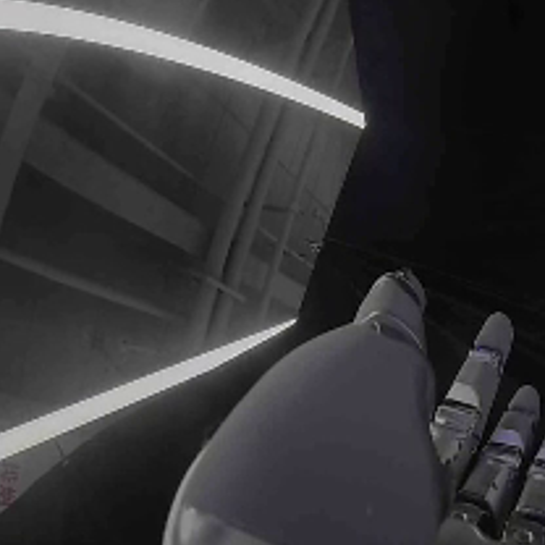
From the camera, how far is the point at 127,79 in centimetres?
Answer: 224
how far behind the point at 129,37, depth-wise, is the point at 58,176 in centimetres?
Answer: 61
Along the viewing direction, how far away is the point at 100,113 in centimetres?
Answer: 220
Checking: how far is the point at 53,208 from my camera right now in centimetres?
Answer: 217
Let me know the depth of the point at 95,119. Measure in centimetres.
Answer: 219
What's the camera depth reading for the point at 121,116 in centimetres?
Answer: 228
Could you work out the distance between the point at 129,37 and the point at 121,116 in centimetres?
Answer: 86
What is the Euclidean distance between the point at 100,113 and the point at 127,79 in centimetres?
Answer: 25
